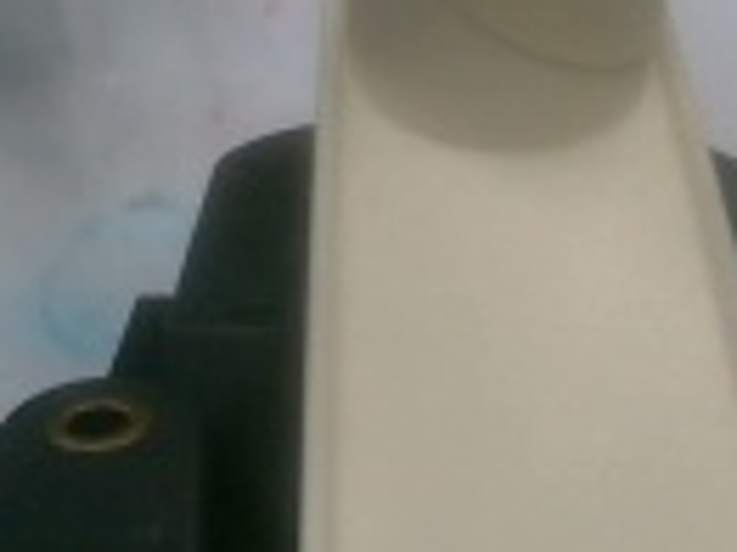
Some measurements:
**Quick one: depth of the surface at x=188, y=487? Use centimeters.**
approx. 6.9 centimeters

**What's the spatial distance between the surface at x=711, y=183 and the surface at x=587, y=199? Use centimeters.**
approx. 0.9 centimeters

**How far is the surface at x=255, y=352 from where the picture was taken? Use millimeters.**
approx. 83 millimeters

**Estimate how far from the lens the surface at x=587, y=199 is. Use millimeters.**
approx. 88 millimeters

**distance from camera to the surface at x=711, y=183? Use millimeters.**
approx. 89 millimeters

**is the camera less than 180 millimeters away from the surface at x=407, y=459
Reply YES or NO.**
YES

